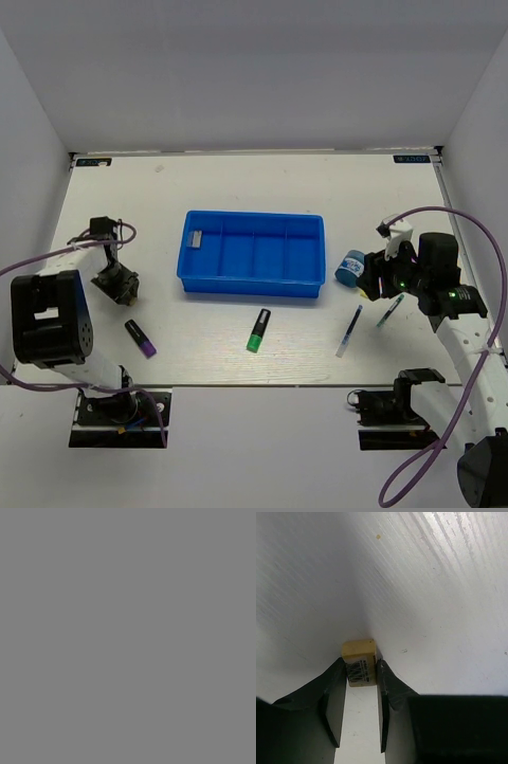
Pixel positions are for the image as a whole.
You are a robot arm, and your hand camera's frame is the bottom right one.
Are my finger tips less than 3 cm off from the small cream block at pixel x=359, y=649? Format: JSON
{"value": true}
